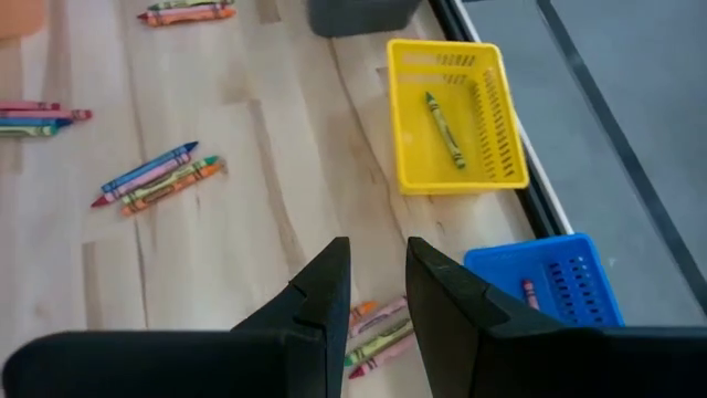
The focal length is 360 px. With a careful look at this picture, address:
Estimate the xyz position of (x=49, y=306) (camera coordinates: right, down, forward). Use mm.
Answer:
(-246, 87, 287)

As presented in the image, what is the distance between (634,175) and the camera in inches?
54.10

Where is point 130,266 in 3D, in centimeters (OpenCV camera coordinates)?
(-19.0, 5.8, 30.4)

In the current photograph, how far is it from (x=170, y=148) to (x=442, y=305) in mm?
337

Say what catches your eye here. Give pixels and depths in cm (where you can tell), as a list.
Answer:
- blue bin (561,285): 32.2 cm
- yellow bin (503,176)

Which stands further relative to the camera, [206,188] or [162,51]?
[162,51]

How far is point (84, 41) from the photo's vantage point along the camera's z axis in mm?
372

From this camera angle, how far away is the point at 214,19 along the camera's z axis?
1.309 feet

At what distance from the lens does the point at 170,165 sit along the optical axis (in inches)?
13.01

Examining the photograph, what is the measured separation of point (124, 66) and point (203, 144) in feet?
0.41

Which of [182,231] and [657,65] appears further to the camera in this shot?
[657,65]

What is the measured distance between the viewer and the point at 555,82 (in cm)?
147.9

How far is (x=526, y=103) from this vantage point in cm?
142.6

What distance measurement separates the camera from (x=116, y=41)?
376 mm

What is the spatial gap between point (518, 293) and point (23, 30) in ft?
1.81

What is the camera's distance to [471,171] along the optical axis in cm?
36.3

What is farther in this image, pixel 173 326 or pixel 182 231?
pixel 182 231

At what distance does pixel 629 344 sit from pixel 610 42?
204.8cm
